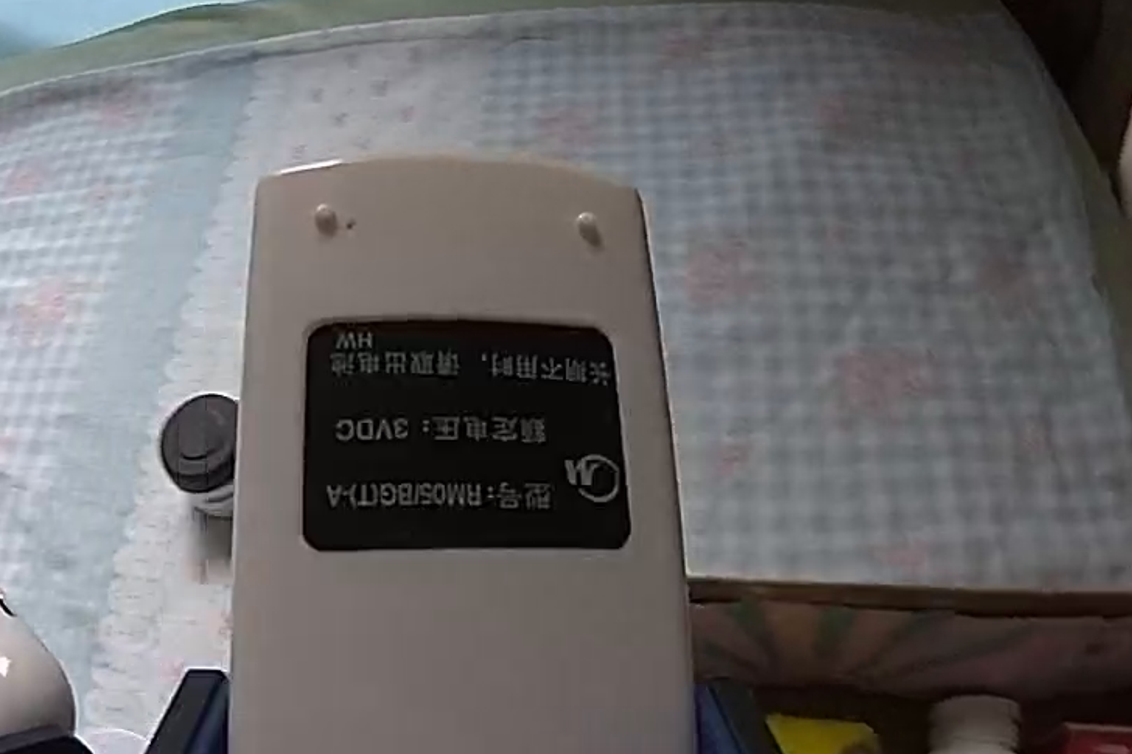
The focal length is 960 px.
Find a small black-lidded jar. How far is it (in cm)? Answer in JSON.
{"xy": [202, 432], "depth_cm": 43.8}
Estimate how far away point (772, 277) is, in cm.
45.4
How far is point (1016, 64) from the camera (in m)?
0.504
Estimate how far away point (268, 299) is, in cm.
11.2
